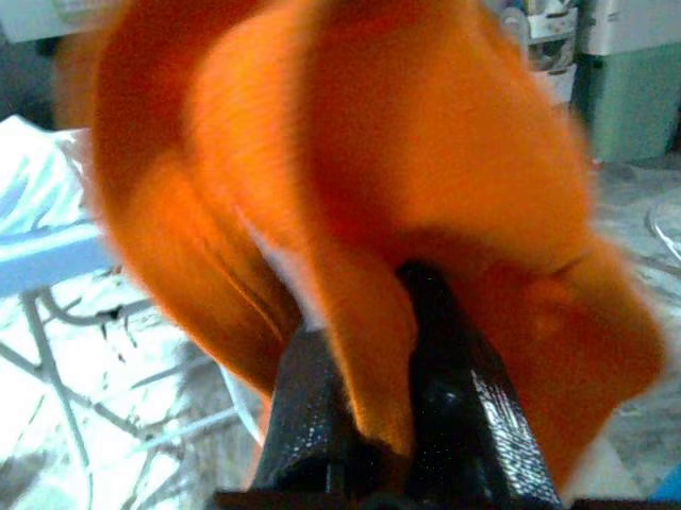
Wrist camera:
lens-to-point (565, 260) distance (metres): 0.082
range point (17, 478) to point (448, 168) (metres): 1.390
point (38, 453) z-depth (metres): 1.114
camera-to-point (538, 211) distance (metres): 0.077
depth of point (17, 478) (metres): 1.058
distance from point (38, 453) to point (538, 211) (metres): 1.416
